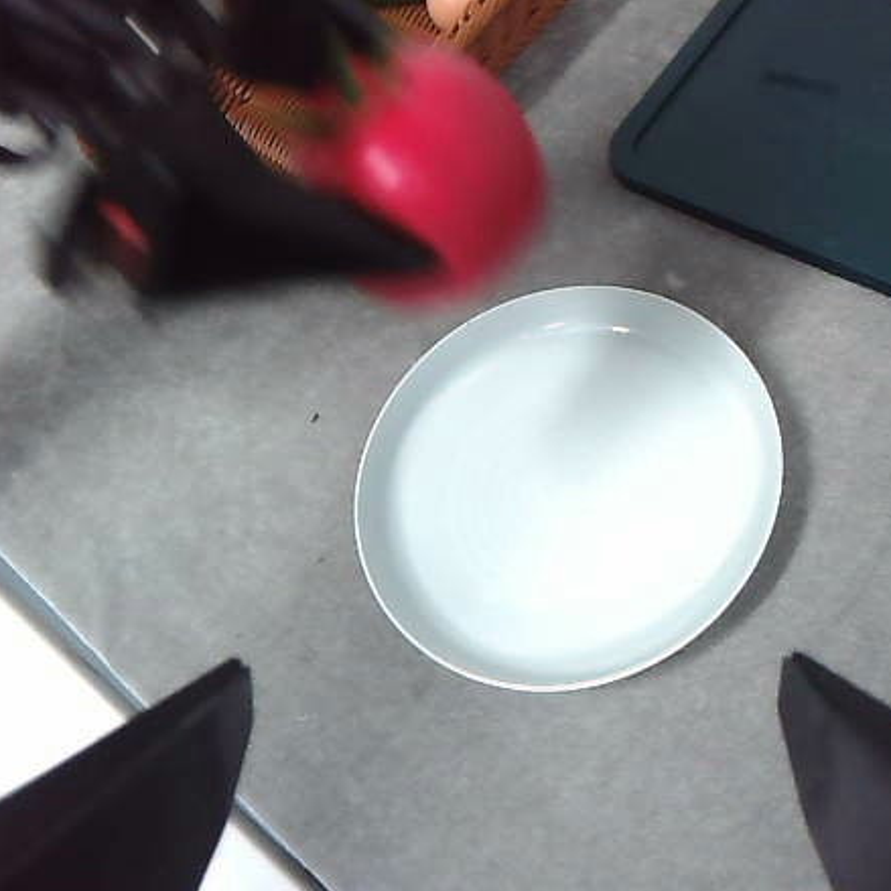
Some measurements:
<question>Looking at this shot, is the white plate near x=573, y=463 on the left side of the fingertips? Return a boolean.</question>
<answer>false</answer>
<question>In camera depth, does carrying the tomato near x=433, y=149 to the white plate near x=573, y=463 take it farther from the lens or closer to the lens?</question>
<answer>farther</answer>
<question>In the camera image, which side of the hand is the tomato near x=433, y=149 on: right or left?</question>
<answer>left</answer>
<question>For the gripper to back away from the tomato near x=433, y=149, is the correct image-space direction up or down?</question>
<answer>down</answer>
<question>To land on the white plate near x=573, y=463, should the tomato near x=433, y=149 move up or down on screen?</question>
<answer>down</answer>
